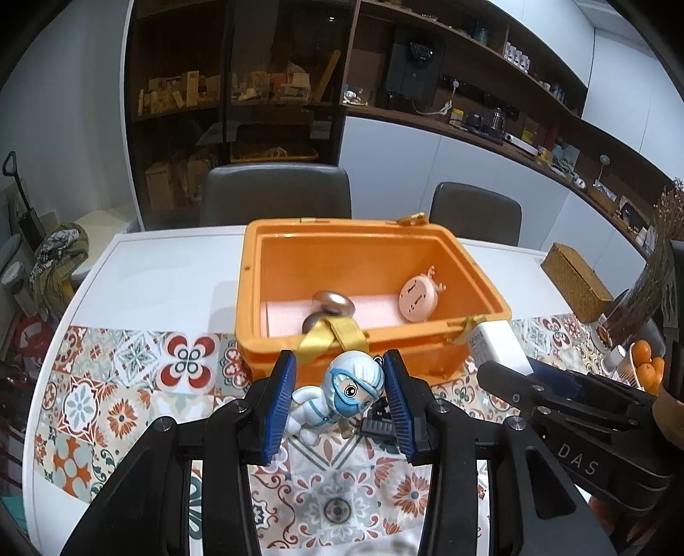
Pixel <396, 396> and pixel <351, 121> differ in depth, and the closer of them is pixel <396, 396>.
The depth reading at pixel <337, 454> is 26.4 cm.
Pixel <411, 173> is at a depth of 95.0 cm.
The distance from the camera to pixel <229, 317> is 38.4 cm.
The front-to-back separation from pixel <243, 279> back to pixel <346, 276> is 15.7 cm.
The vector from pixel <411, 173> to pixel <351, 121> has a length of 32.8 cm.
